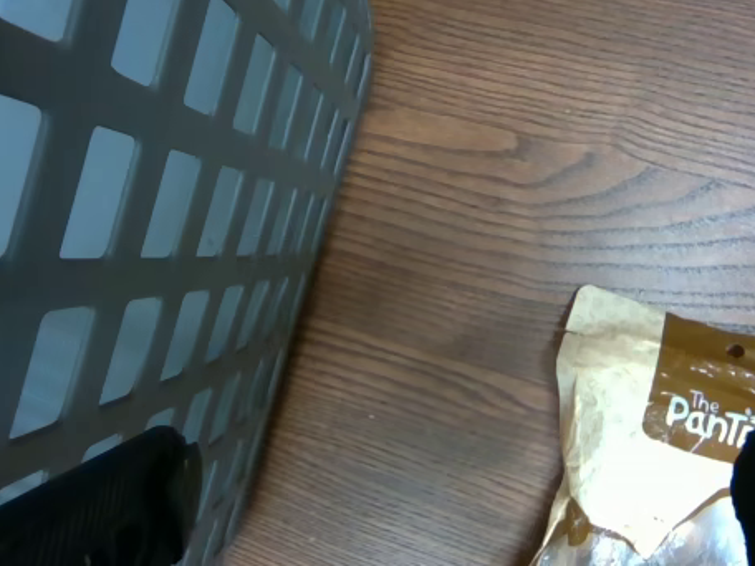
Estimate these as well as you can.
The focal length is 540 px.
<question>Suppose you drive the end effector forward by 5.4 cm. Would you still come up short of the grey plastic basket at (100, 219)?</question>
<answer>no</answer>
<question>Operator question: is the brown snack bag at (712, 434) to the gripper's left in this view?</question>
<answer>no</answer>
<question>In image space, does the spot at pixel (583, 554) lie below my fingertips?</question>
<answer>yes</answer>
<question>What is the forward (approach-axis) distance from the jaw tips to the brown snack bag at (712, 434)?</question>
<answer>10.7 cm</answer>
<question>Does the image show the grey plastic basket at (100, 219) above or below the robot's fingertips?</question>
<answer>above</answer>
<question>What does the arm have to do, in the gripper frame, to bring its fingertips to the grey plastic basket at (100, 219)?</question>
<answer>left: 7.7 cm, up: 3.0 cm, forward: 4.1 cm</answer>
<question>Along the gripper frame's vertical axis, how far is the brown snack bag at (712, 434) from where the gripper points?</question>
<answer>down: 9.4 cm</answer>
